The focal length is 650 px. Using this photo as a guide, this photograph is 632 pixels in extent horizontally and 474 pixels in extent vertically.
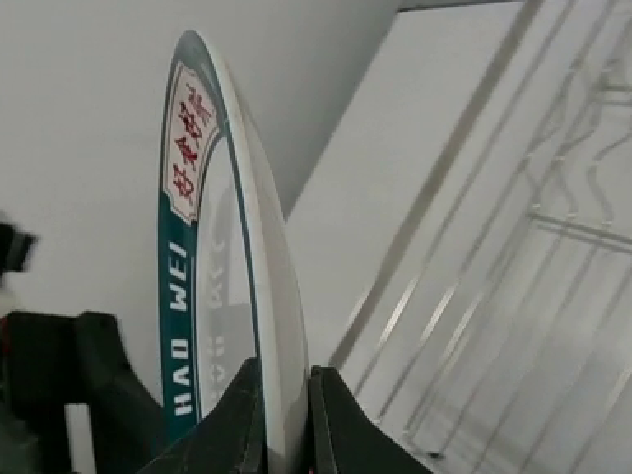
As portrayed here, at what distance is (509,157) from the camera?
1.843 ft

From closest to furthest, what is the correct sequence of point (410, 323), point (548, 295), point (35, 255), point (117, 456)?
point (117, 456) < point (548, 295) < point (410, 323) < point (35, 255)

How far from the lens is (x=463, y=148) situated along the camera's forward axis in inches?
23.87

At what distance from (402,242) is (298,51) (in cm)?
38.7

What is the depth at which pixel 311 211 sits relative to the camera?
75.3cm

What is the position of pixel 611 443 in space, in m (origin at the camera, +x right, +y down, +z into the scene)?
(0.180, 0.126, 0.389)

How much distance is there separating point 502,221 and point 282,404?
1.484 feet

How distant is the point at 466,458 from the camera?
458 mm

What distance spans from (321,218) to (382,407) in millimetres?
258

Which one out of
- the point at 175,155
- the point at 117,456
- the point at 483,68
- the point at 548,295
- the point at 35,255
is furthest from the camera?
the point at 35,255

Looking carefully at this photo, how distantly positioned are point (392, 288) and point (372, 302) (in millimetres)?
23

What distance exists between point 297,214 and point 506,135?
281 mm

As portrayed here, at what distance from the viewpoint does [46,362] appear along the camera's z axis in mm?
334

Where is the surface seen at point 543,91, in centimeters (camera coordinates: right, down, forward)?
(19.4, -12.3, 56.5)

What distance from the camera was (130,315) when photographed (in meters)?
0.833

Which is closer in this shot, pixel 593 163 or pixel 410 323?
pixel 593 163

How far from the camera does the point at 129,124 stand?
2.585ft

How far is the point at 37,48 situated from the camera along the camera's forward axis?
2.366 feet

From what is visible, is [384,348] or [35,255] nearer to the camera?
[384,348]

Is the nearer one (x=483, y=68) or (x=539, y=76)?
(x=539, y=76)

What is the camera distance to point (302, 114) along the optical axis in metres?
0.901

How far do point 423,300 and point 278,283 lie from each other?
0.447 meters

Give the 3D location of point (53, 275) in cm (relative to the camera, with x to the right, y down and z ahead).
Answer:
(-32.0, 4.7, 77.7)
